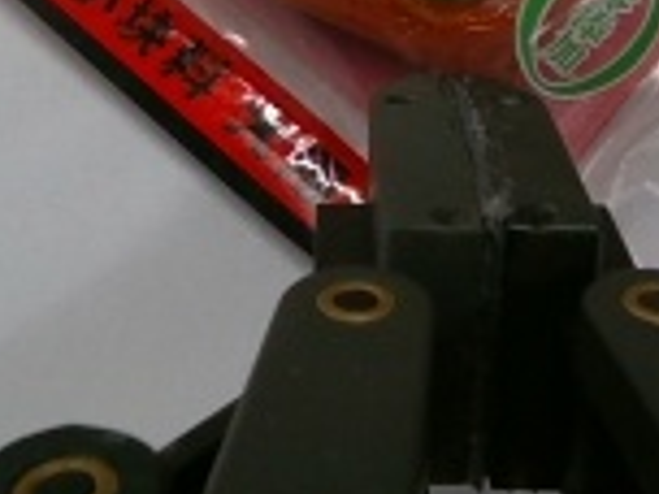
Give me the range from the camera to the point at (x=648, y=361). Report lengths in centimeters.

Looks like 6.4 centimeters.

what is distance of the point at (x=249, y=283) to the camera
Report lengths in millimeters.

Looks like 109 millimeters.

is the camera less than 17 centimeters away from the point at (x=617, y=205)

Yes

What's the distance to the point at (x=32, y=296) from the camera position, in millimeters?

107 millimeters, roughly.

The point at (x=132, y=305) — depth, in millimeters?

Depth: 107 millimeters.

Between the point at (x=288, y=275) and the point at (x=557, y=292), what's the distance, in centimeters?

roughly 4.0 centimeters

